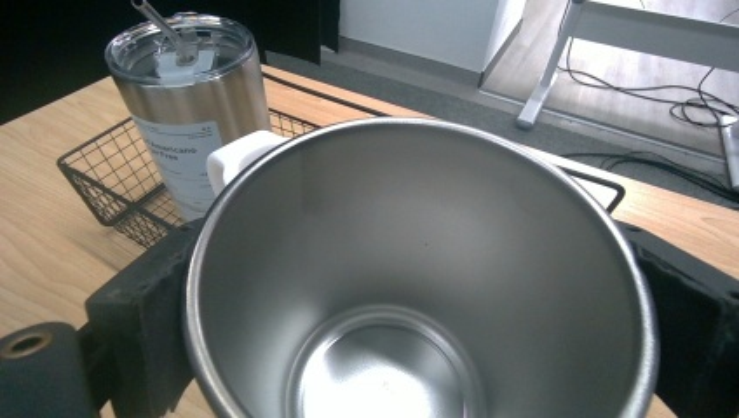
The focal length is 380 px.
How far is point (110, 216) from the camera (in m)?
0.342
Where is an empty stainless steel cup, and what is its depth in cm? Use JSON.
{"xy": [419, 216], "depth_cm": 10.2}
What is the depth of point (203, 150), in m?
0.238
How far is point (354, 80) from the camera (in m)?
1.797
